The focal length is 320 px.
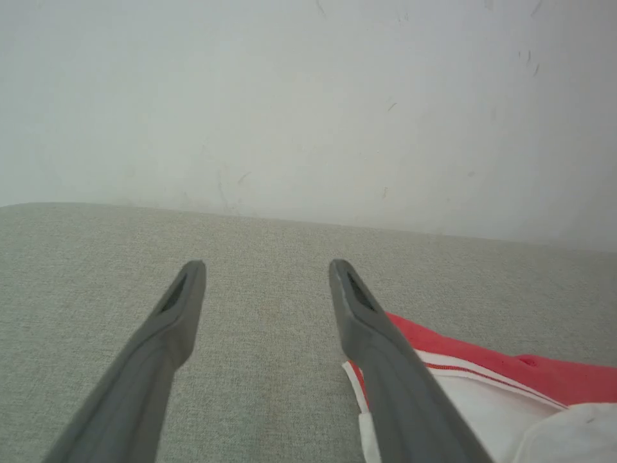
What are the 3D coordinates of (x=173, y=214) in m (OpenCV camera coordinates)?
(-0.165, -0.021, 0.374)

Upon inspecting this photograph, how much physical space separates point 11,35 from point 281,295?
0.485 m

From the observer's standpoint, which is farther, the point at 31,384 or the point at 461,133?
the point at 461,133

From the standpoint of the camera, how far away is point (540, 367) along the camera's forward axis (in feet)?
0.785

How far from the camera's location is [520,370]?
0.238 m

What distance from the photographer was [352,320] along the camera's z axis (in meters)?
0.082

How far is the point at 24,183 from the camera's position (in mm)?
459

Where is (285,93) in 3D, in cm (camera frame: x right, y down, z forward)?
(-3.1, -18.6, 42.0)

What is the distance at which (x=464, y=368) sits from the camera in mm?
233

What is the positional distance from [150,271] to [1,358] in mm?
116

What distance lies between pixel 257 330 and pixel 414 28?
398 millimetres

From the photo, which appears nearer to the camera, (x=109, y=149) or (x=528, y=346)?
(x=528, y=346)

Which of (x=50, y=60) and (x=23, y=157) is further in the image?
(x=23, y=157)

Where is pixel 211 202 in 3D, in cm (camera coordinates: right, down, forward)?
(-15.7, -4.6, 50.0)

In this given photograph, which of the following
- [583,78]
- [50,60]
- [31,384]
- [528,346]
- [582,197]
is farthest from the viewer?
[582,197]

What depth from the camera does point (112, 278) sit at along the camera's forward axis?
0.256 metres

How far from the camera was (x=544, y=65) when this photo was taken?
0.426 meters

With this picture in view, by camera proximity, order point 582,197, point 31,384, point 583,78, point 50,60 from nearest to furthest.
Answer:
1. point 31,384
2. point 50,60
3. point 583,78
4. point 582,197

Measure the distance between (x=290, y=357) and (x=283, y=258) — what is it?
0.386 ft

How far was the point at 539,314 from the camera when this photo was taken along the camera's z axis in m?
0.295

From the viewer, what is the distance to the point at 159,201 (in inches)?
19.46

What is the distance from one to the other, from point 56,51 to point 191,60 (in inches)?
7.06

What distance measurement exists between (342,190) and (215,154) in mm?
200
